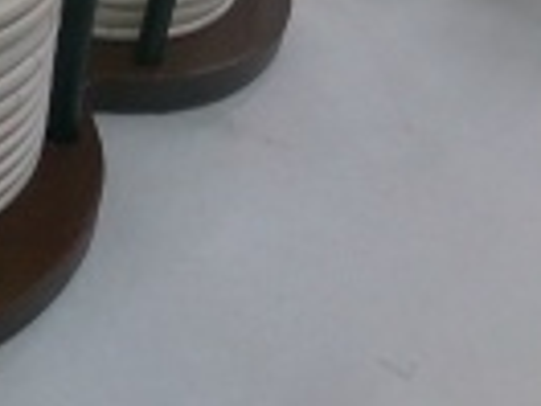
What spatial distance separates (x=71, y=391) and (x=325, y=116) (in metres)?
0.111

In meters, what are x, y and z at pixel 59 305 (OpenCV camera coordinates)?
(-0.042, 0.020, 0.172)

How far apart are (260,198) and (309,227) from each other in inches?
0.51

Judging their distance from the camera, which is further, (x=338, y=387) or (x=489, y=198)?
(x=489, y=198)

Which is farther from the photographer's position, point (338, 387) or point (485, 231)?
point (485, 231)

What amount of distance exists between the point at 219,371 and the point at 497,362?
60mm

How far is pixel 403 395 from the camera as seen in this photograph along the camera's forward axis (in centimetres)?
18.2

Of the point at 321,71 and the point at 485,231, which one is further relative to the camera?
the point at 321,71

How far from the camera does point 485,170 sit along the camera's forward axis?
0.242 meters

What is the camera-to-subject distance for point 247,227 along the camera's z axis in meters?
0.203

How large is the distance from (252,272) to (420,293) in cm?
3.8

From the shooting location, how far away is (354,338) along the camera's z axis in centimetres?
18.8

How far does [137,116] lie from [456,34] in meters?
0.118

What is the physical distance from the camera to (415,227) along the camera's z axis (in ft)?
0.718

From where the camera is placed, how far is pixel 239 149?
8.71 inches

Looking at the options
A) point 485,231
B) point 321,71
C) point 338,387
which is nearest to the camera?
point 338,387

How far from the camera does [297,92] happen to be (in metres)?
0.245

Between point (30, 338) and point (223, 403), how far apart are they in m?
0.038

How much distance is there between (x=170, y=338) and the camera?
17.4 cm

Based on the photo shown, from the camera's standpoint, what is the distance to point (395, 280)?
0.668 feet

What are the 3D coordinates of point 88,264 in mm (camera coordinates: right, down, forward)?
(-38, 13, 181)

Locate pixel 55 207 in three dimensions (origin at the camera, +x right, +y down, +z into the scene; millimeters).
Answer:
(-43, 1, 175)

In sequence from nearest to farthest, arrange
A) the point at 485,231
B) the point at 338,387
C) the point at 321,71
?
the point at 338,387
the point at 485,231
the point at 321,71
